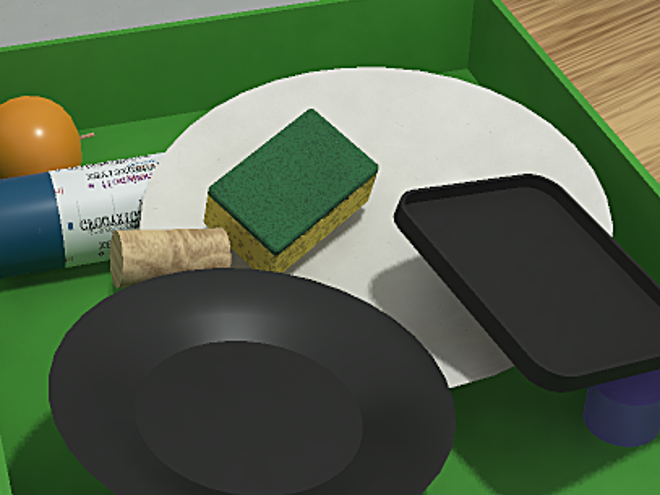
The estimated distance from the tray at (547, 281) to the sponge at (291, 193) is 0.148 metres.
The tray at (547, 281) sits 0.779 metres from the camera.
The camera's distance to the point at (422, 90) comes out to 0.928 metres.
The camera's distance to the cylinder at (628, 408) comes out to 0.773 metres.
